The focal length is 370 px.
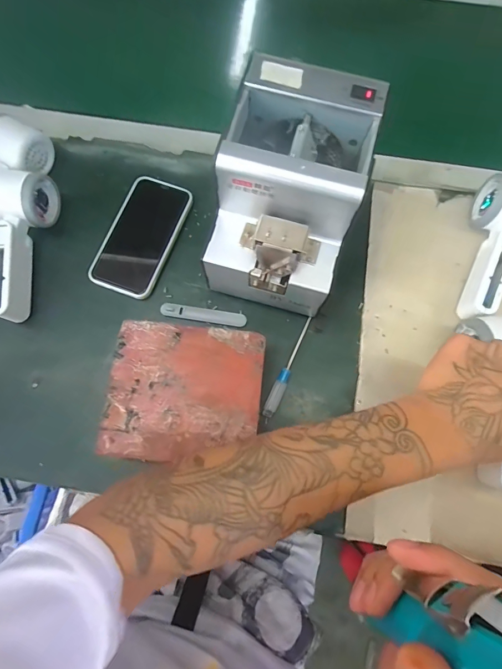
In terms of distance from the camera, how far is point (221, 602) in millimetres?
432

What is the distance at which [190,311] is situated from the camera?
408 millimetres

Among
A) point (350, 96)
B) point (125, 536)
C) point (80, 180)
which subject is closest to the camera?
point (125, 536)

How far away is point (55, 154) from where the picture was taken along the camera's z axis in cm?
44.7

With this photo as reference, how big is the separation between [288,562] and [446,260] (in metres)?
0.441

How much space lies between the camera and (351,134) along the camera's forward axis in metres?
0.333

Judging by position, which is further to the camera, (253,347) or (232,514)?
(253,347)

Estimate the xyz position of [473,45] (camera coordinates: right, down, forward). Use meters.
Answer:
(0.356, -0.463, 0.582)

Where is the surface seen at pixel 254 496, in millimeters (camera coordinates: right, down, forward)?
(2, 106, 240)

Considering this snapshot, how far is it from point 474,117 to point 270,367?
0.591 metres

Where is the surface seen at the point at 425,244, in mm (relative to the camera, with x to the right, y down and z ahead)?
(208, -107, 435)

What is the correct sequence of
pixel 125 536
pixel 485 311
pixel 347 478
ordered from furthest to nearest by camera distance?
pixel 485 311, pixel 347 478, pixel 125 536

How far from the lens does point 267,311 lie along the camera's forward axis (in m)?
0.409

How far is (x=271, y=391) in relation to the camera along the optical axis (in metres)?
0.383

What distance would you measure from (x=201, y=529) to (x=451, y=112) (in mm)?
751

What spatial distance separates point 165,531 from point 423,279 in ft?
1.212

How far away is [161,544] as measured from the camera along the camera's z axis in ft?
0.739

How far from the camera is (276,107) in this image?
329 mm

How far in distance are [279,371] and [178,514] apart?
0.191 meters

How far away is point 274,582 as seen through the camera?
0.471m

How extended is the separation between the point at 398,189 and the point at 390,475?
34.8 centimetres

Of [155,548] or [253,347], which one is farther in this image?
[253,347]

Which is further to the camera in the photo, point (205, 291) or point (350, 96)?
point (205, 291)
